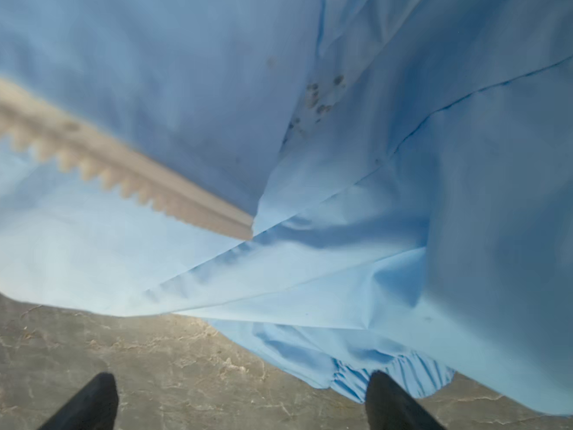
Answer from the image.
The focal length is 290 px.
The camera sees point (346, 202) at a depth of 6.2 inches.
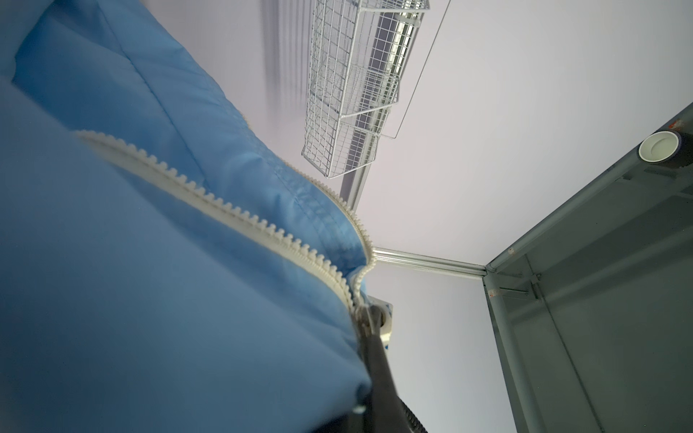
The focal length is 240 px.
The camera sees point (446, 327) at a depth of 30.4 inches.
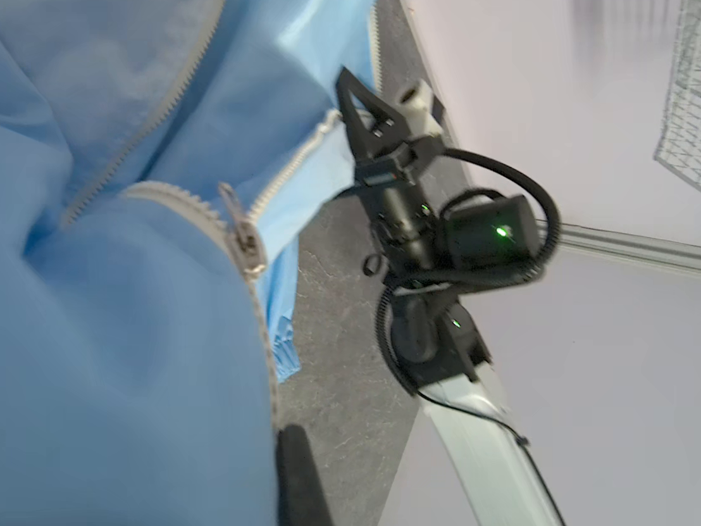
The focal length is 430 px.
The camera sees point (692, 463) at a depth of 30.7 inches.
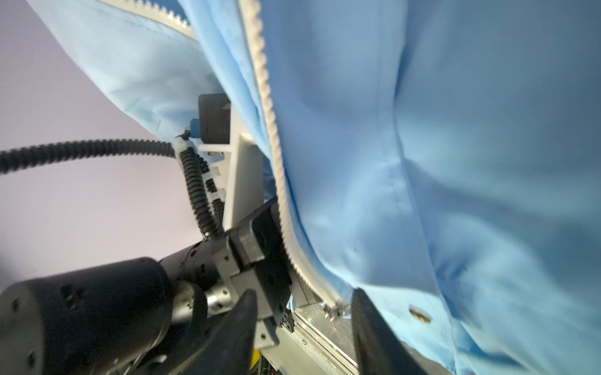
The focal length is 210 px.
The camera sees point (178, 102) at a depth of 7.0 inches.
